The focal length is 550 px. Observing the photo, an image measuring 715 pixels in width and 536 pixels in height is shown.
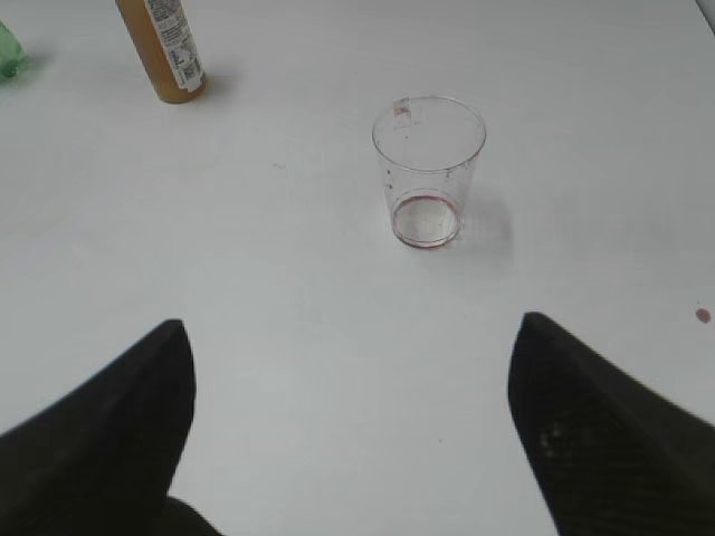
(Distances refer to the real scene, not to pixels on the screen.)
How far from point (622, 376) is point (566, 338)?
0.048 ft

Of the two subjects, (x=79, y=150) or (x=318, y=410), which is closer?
(x=318, y=410)

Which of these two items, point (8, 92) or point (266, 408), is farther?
point (8, 92)

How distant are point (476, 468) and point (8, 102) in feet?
1.792

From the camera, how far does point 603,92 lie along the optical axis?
0.491m

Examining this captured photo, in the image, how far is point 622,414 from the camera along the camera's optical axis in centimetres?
8.1

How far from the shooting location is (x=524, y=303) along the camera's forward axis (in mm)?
370

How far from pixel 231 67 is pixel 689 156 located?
0.421 metres

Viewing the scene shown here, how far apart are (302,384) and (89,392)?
0.268m

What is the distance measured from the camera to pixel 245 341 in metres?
0.368

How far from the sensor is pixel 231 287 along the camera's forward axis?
0.394m

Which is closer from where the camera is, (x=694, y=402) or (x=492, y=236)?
(x=694, y=402)

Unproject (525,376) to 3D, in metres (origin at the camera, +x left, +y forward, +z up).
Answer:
(-0.034, 0.113, -0.027)

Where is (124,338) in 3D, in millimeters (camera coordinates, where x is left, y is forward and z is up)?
(160, 375, -62)

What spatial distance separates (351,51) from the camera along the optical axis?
0.555m

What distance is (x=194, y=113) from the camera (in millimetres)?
515

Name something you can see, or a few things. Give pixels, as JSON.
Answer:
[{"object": "cup", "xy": [429, 168]}]

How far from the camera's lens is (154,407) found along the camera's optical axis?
0.098 metres
